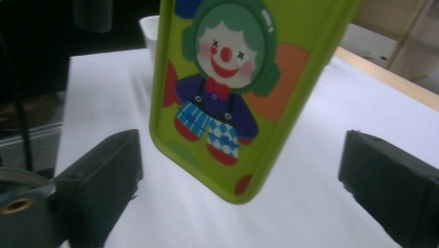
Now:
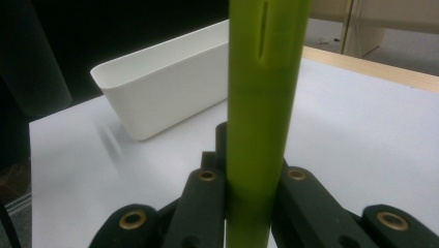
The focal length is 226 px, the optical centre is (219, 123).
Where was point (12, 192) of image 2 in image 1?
[37, 119]
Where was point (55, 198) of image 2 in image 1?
[82, 128]
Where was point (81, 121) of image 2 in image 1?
[117, 67]
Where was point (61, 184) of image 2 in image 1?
[90, 118]
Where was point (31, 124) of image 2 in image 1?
[73, 58]
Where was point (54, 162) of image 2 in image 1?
[86, 97]
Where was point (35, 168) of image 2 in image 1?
[69, 98]
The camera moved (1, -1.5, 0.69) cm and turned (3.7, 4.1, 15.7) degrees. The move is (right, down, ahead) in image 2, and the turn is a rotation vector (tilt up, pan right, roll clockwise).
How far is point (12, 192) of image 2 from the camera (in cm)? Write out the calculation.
In image 1: (37, 119)
Lens distortion: small
Without the rotation = (37, 119) rotated by (-3.7, -4.1, -15.7) degrees = (15, 189)
Parallax in x = 15 - 12 = 3 px, too small to triangulate
Depth by eye ≈ 110.2 cm
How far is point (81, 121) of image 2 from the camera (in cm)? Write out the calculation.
In image 1: (117, 67)
Lens distortion: small
Without the rotation = (117, 67) rotated by (-3.7, -4.1, -15.7) degrees = (88, 113)
Parallax in y = 113 - 121 = -8 px, too small to triangulate
Depth by eye ≈ 38.7 cm
